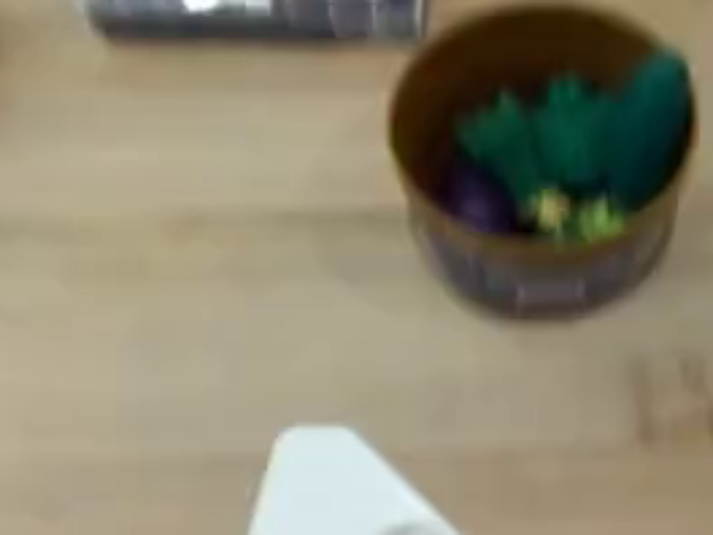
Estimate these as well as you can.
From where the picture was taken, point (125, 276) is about 21.1 in away.
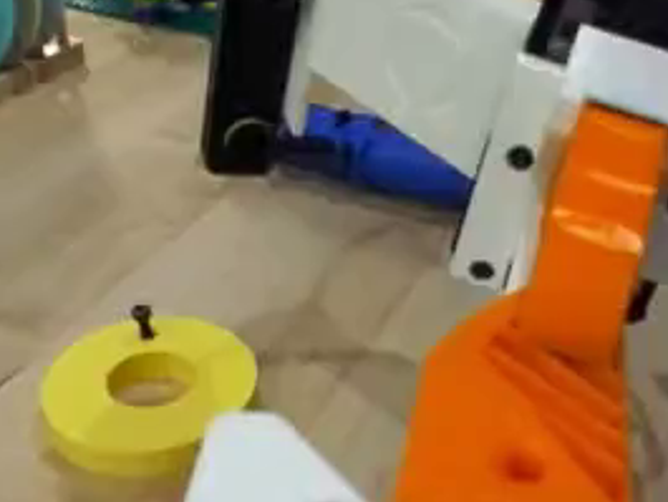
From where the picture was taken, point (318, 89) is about 27.6 in away.
